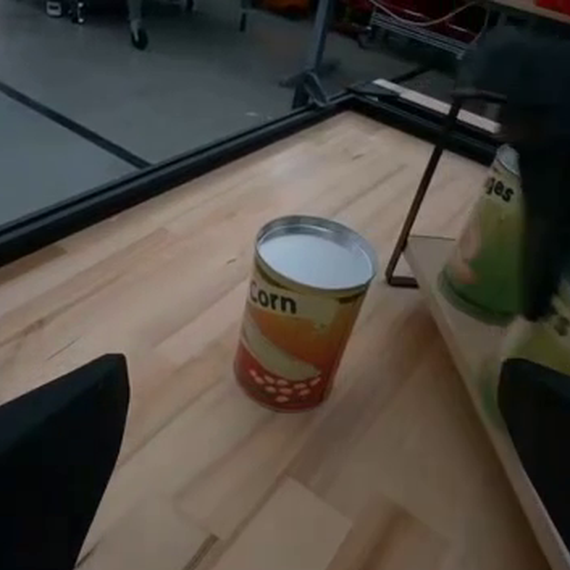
Question: How long is a straight line from the fingertips to the orange Corn can?
A: 91 millimeters
B: 286 millimeters
C: 506 millimeters
D: 162 millimeters
Answer: D

